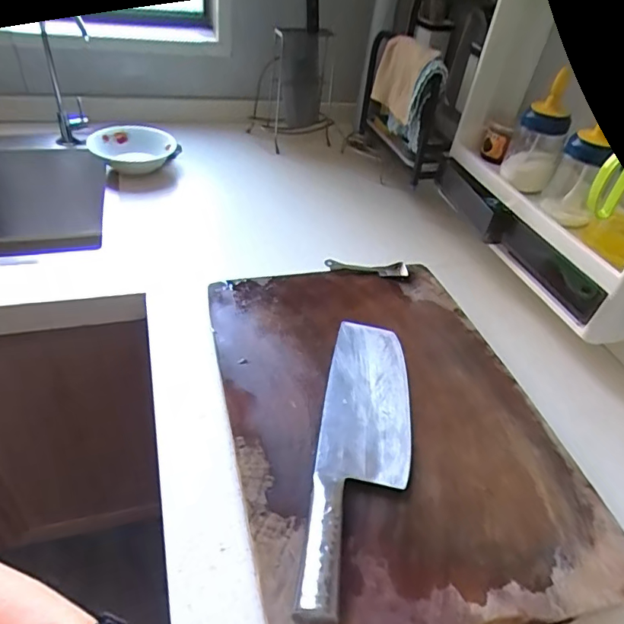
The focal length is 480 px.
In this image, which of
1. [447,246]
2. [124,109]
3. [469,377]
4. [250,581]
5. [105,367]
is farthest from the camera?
[124,109]

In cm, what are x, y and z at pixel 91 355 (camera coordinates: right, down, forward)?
(-31.6, 6.3, 69.4)

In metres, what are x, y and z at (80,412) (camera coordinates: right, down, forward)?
(-0.381, 0.165, 0.797)

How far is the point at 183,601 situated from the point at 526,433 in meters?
0.346

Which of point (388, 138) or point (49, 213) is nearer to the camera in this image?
point (388, 138)

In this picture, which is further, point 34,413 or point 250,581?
point 34,413

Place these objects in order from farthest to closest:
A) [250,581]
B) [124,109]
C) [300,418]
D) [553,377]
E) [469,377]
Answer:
[124,109] → [553,377] → [469,377] → [300,418] → [250,581]

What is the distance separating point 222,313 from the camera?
1.815ft

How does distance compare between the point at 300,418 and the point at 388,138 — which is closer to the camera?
the point at 300,418

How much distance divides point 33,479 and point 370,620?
761mm

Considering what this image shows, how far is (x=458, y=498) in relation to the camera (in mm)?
419

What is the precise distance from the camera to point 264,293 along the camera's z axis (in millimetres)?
589

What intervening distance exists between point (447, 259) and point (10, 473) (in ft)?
2.751

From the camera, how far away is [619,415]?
560 mm

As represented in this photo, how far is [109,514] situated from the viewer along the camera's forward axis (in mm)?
991

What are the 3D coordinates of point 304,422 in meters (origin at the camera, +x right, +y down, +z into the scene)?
(-0.007, 0.104, 0.456)

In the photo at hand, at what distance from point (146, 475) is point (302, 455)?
2.160ft

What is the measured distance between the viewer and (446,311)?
1.988ft

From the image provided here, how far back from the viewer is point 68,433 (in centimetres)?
82.8

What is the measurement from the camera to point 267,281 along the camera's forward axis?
2.006 ft

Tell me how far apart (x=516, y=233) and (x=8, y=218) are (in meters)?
0.978

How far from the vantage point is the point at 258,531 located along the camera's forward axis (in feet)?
1.241

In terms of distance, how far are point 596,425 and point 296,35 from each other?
769 mm
